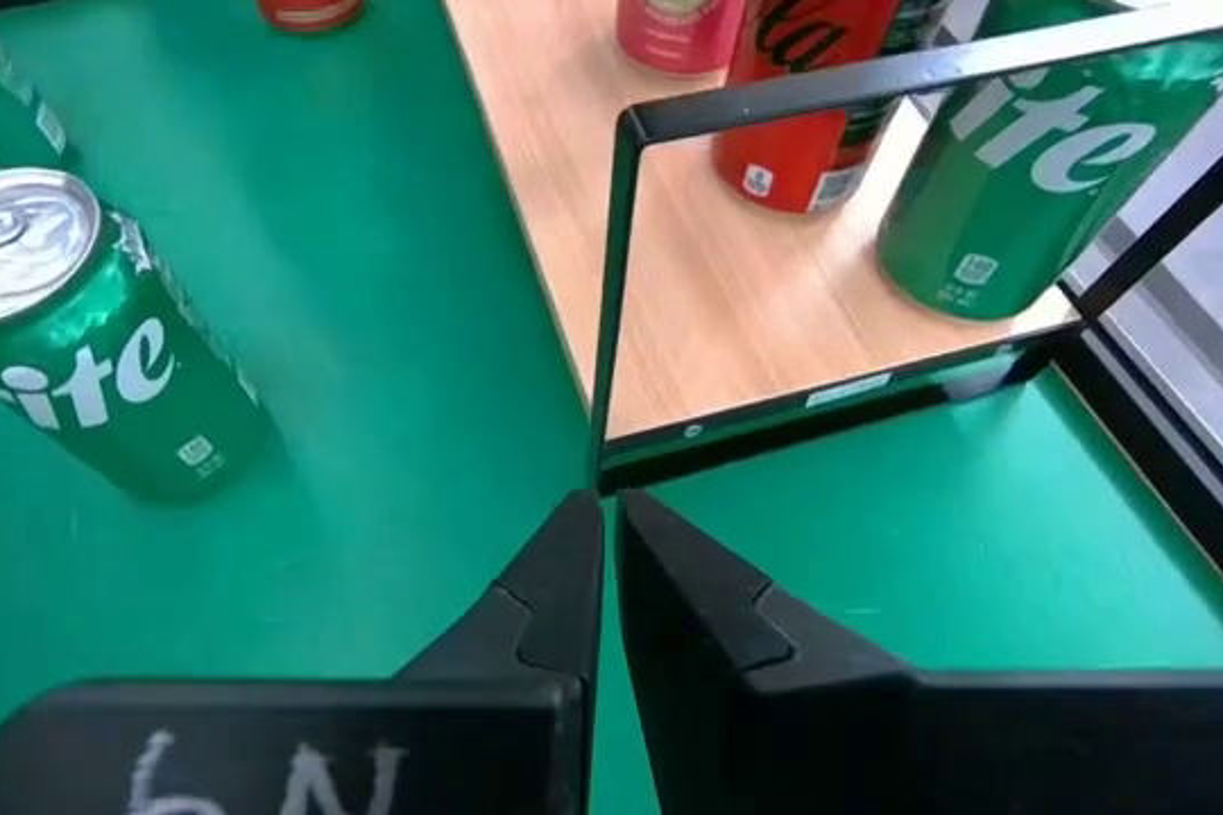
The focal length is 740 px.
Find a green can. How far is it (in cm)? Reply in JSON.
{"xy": [60, 340], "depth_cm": 20.1}
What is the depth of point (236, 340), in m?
0.33
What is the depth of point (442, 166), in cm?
38.5
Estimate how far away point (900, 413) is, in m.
0.31
